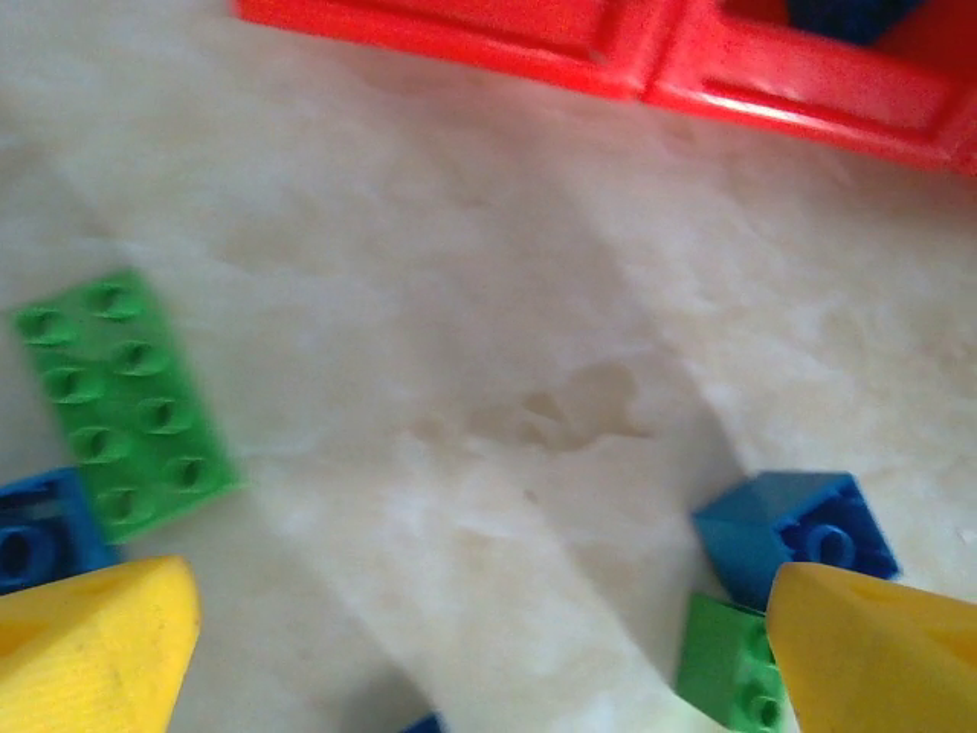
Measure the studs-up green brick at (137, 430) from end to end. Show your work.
Physical size ≈ 6.2 cm
Opposite edges: (72, 288), (176, 516)
Size in the image = √((176 - 72)² + (516 - 288)²) = 251 px
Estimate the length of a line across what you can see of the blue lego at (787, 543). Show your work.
Physical size ≈ 5.1 cm
Opposite edges: (719, 577), (866, 505)
Size in the image = √((866 - 719)² + (577 - 505)²) = 164 px
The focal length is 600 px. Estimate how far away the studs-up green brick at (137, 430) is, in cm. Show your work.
Depth = focal length × physical size / size in the image = 600 × 6.2 / 251 = 14.8 cm
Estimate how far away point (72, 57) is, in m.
0.176
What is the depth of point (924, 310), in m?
0.235
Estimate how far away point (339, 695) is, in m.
0.168
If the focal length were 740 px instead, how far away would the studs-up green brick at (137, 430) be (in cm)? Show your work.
Depth = focal length × physical size / size in the image = 740 × 6.2 / 251 = 18.3 cm
